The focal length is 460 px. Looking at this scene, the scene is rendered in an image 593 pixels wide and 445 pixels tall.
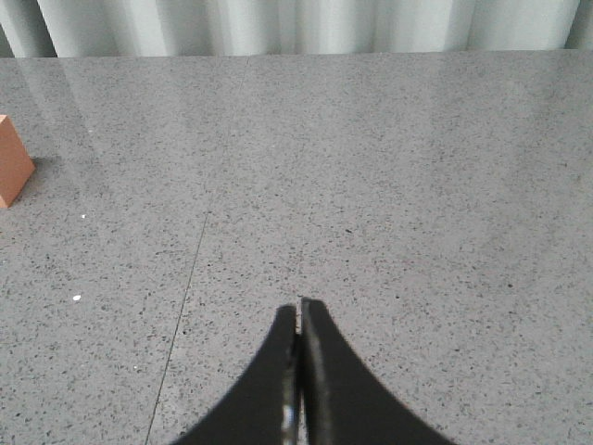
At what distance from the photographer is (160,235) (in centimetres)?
38.2

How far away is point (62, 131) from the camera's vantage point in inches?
20.02

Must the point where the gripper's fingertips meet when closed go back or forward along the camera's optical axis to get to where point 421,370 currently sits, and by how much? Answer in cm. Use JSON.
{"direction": "forward", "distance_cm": 17.2}

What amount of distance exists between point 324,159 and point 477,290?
0.635 ft

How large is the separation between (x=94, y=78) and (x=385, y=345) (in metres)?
0.510

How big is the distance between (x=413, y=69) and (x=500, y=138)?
0.573ft

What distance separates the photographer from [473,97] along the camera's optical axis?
53.9cm

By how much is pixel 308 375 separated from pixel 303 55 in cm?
60.7

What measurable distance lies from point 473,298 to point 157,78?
18.55 inches

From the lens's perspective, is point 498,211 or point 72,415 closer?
point 72,415

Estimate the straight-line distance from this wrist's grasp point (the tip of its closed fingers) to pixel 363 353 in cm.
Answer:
19.5

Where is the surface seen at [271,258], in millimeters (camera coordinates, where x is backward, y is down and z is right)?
(-361, 37, -18)

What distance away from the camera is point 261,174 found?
1.445ft

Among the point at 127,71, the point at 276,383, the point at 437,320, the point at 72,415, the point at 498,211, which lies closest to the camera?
the point at 276,383

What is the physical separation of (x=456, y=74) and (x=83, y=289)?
1.622ft

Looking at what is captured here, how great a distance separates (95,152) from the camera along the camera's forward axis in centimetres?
47.6

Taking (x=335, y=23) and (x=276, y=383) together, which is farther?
(x=335, y=23)

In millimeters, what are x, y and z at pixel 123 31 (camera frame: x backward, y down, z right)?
(-660, -257, -243)

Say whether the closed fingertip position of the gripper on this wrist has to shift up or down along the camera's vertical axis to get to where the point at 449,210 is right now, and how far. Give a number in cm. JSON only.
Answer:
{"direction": "up", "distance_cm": 3.3}

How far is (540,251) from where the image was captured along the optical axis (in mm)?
359

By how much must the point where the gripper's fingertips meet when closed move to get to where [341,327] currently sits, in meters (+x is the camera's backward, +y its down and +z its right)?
(-0.196, 0.047, 0.030)

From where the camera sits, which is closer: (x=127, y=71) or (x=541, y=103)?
(x=541, y=103)

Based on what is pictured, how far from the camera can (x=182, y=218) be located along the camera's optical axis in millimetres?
397

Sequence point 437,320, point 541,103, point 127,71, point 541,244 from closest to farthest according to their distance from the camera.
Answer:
point 437,320
point 541,244
point 541,103
point 127,71

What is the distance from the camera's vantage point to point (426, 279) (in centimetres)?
34.1

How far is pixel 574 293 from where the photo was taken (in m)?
0.329

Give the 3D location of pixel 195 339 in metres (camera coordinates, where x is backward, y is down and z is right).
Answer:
(-0.308, 0.086, -0.066)
